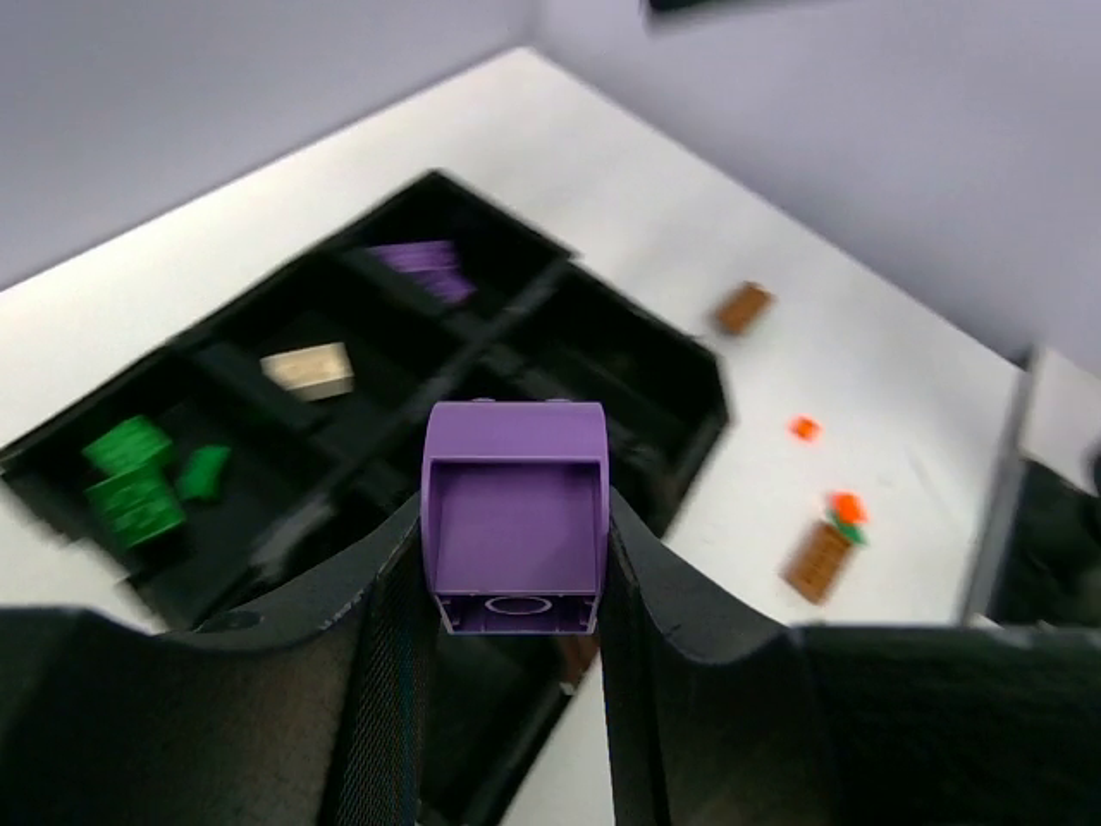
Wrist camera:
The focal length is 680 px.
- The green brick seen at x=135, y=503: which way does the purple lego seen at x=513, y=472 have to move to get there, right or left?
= left
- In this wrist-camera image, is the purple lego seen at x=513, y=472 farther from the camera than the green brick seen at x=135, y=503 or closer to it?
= closer
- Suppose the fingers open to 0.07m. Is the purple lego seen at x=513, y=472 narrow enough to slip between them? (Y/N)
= Y
